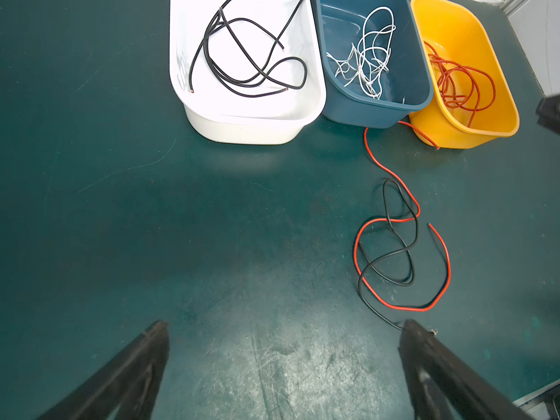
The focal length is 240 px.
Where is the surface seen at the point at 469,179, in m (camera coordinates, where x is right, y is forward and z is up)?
(0.317, 0.388, 0.048)

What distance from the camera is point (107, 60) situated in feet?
0.894

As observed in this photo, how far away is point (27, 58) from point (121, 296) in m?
0.260

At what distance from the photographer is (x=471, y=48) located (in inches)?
16.35

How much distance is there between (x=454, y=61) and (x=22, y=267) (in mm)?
689

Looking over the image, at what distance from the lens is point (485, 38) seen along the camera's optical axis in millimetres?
395

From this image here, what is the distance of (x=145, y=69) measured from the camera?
0.925ft

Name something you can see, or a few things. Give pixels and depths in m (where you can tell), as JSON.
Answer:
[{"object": "black cable", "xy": [384, 192]}, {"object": "yellow bin", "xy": [459, 137], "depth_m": 0.343}, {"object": "red cable", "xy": [448, 264]}]

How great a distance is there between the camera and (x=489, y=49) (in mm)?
392

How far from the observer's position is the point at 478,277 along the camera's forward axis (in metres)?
0.341

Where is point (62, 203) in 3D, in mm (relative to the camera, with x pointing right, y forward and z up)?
(-208, 227, 6)

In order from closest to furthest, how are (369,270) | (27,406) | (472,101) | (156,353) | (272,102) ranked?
(156,353), (27,406), (369,270), (272,102), (472,101)

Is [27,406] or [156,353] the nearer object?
[156,353]

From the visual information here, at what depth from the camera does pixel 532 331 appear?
34.1 centimetres

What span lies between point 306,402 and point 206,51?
0.393m

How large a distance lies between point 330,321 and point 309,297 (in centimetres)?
3.4

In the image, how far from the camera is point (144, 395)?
83 millimetres

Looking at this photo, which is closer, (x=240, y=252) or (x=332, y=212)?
(x=240, y=252)
